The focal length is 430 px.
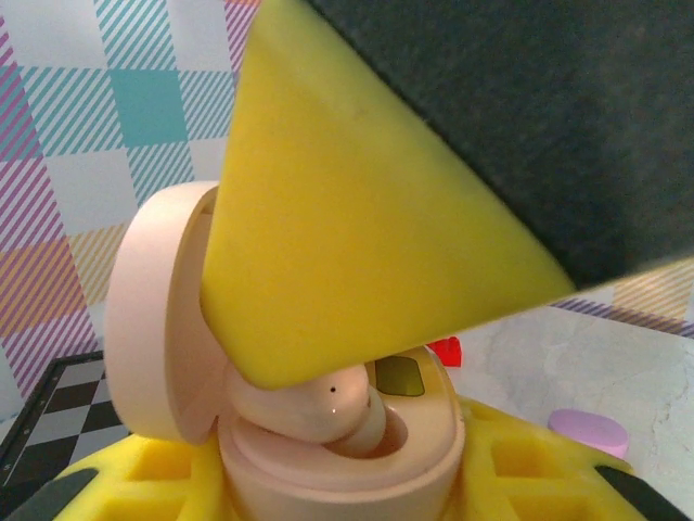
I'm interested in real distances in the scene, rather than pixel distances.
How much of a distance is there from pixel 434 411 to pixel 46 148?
0.52 meters

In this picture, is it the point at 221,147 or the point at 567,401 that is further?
the point at 221,147

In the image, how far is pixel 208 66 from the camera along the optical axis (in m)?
0.58

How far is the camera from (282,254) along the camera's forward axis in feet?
0.14

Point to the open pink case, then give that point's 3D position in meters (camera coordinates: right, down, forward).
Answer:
(153, 315), at (-0.021, 0.006, 0.048)

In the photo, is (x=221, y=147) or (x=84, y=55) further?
(x=221, y=147)

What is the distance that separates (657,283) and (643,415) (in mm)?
277

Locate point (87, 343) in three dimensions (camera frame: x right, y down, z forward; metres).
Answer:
(-0.308, 0.099, 0.513)

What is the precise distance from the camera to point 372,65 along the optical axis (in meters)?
0.03

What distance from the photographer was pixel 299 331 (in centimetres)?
4.6

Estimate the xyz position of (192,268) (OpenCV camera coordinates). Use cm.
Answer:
(-1.9, 0.1, 5.6)

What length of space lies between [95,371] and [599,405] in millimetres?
514

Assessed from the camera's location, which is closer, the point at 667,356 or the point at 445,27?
the point at 445,27

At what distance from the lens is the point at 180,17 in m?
0.54

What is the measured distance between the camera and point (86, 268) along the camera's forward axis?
0.50 metres

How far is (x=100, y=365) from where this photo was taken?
17.84 inches

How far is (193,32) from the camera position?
0.55 meters

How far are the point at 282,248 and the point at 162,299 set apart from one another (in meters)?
0.02
